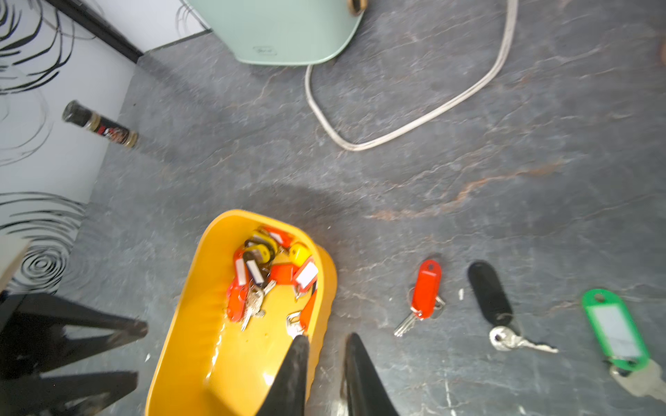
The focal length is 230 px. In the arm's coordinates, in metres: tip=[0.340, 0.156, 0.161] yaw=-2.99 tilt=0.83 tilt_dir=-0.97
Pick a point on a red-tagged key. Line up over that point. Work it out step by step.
Red-tagged key: at (426, 298)
Where the gripper would land: (393, 302)
Error right in the picture: about 0.031 m
Error up in the picture: about 0.006 m
Picture right, in the arm's axes = (cos(yaw), sin(yaw)) = (cos(-2.99), sin(-2.99)) = (-0.989, -0.151)
Picture up, in the arm's axes = (-sin(yaw), cos(yaw)) = (0.151, -0.989)
Move = error right * picture right + error up * picture up = 0.031 * (-0.989, -0.151) + 0.006 * (0.151, -0.989) = (-0.030, -0.011) m
Goal = tip + move = (0.340, 0.156) + (-0.030, -0.011) = (0.310, 0.145) m
Length of the move = sqrt((-0.030)^2 + (-0.011)^2) = 0.032 m
Lined up before moving (within 0.02 m)? 0.032 >= 0.02, so no
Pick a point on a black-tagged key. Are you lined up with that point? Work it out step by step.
Black-tagged key: at (484, 280)
Where the gripper would land: (393, 302)
Error right in the picture: about 0.078 m
Error up in the picture: about 0.020 m
Picture right, in the arm's axes = (cos(yaw), sin(yaw)) = (cos(-2.99), sin(-2.99)) = (-0.989, -0.151)
Picture up, in the arm's axes = (-sin(yaw), cos(yaw)) = (0.151, -0.989)
Move = error right * picture right + error up * picture up = 0.078 * (-0.989, -0.151) + 0.020 * (0.151, -0.989) = (-0.074, -0.032) m
Goal = tip + move = (0.340, 0.156) + (-0.074, -0.032) = (0.266, 0.124) m
Length of the move = sqrt((-0.074)^2 + (-0.032)^2) = 0.081 m
Lined up (within 0.02 m)? 0.081 >= 0.02, so no
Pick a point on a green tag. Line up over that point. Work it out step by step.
Green tag: at (602, 311)
Where the gripper would land: (393, 302)
Error right in the picture: about 0.148 m
Error up in the picture: about 0.003 m
Picture right, in the arm's axes = (cos(yaw), sin(yaw)) = (cos(-2.99), sin(-2.99)) = (-0.989, -0.151)
Picture up, in the arm's axes = (-sin(yaw), cos(yaw)) = (0.151, -0.989)
Move = error right * picture right + error up * picture up = 0.148 * (-0.989, -0.151) + 0.003 * (0.151, -0.989) = (-0.146, -0.025) m
Goal = tip + move = (0.340, 0.156) + (-0.146, -0.025) = (0.194, 0.131) m
Length of the move = sqrt((-0.146)^2 + (-0.025)^2) = 0.148 m
Lined up before moving (within 0.02 m)? 0.148 >= 0.02, so no
